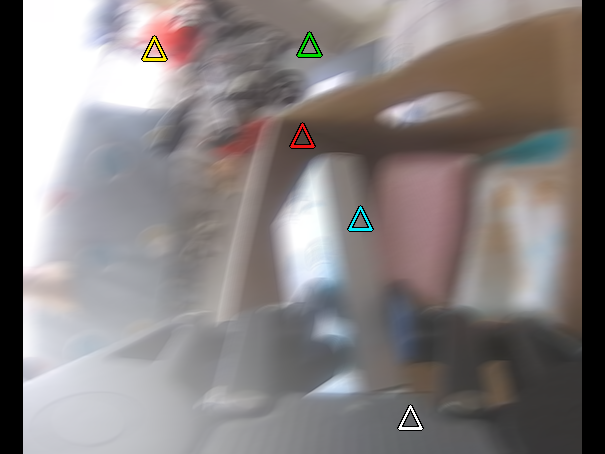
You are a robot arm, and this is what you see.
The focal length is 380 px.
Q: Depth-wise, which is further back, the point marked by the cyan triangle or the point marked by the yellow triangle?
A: The point marked by the yellow triangle
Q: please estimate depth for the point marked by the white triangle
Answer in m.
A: 0.05 m
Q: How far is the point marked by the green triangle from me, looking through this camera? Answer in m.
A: 1.65 m
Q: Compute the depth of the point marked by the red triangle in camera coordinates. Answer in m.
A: 0.40 m
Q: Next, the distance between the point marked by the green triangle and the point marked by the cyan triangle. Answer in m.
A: 1.74 m
